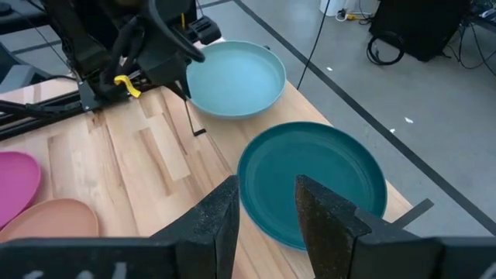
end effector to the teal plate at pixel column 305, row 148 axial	25.8 cm
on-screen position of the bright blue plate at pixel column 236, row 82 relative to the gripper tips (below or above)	above
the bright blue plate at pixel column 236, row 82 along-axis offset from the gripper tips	41.8 cm
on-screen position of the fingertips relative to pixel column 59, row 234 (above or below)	above
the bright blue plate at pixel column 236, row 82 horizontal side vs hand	left
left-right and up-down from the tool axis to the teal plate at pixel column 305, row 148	right: 7.8 cm / down: 9.1 cm
